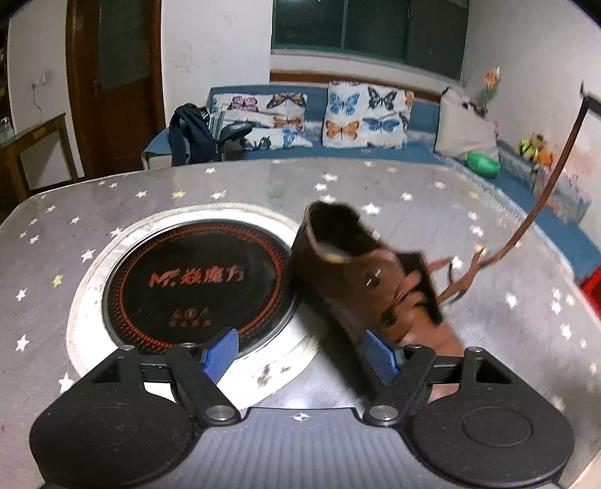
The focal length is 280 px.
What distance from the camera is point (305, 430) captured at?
0.054 m

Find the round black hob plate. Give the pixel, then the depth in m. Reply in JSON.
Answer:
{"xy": [195, 286], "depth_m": 0.291}

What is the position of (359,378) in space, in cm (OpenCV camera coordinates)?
(4.8, 9.5, 21.7)

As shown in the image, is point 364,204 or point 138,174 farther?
point 138,174

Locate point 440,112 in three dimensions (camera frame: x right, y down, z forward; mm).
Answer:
(1079, -1187, 1751)

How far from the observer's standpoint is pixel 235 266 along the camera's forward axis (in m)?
0.319

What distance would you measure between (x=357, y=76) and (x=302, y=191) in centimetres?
231.1

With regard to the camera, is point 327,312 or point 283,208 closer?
point 327,312

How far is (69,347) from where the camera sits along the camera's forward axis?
20.5 cm

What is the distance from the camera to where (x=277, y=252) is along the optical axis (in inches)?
13.48

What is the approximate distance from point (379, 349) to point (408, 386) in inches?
1.45

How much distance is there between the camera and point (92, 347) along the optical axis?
213mm

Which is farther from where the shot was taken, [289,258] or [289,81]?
[289,81]

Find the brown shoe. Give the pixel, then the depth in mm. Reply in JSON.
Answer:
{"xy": [361, 286], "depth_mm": 186}

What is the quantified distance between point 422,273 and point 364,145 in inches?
66.79

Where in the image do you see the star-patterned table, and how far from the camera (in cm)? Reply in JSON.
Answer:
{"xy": [113, 196], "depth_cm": 44.0}

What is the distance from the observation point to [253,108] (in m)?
1.539

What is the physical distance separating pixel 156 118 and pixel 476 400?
2.282 m

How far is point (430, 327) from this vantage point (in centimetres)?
18.7

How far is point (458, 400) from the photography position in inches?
2.33
